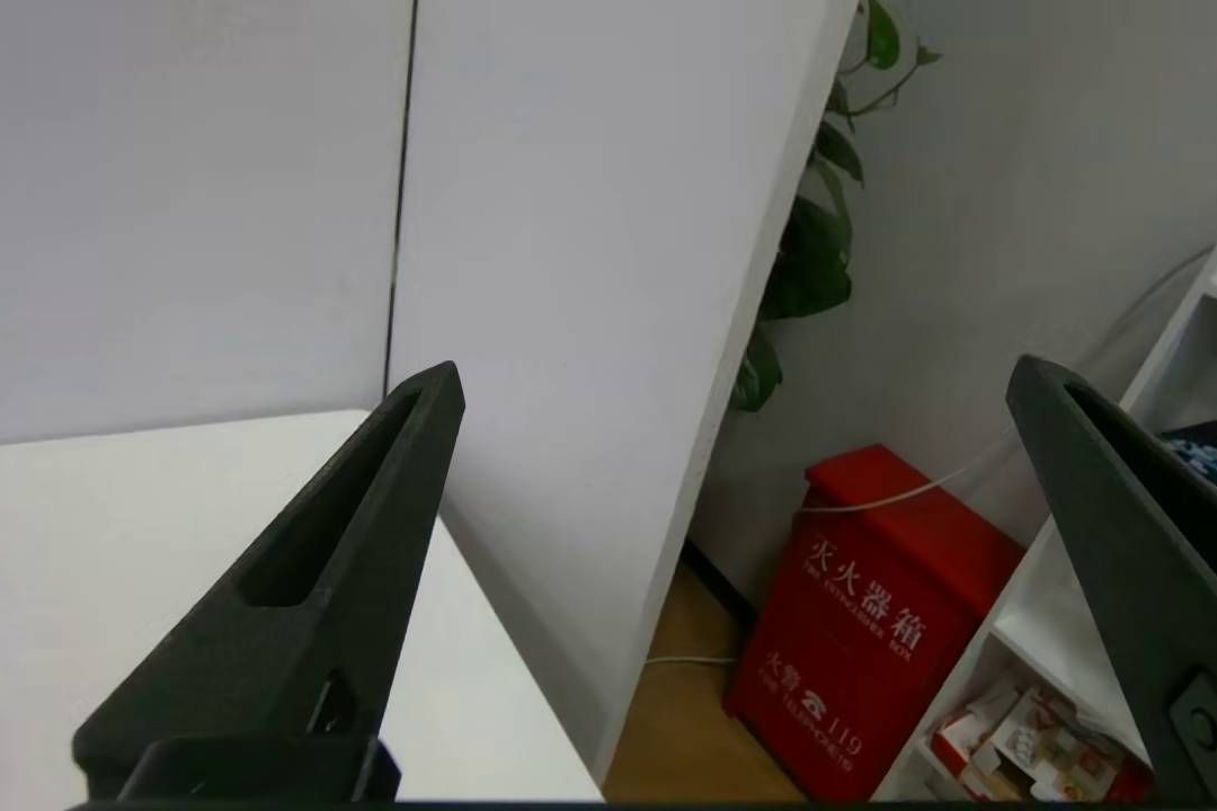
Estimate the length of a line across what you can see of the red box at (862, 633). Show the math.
Actual span ≈ 31.8 cm
Endpoints: (776, 579), (941, 684)
Span in pixels = √((941 − 776)² + (684 − 579)²) = 196 px
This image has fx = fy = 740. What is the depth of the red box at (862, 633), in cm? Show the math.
Distance from the camera = focal length × actual span / span in pixels = 740 × 31.8 / 196 = 120.1 cm
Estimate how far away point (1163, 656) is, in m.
0.09
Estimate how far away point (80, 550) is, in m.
0.55
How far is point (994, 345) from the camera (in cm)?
110.5
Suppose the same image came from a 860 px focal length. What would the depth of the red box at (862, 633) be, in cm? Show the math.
Distance from the camera = focal length × actual span / span in pixels = 860 × 31.8 / 196 = 139.5 cm
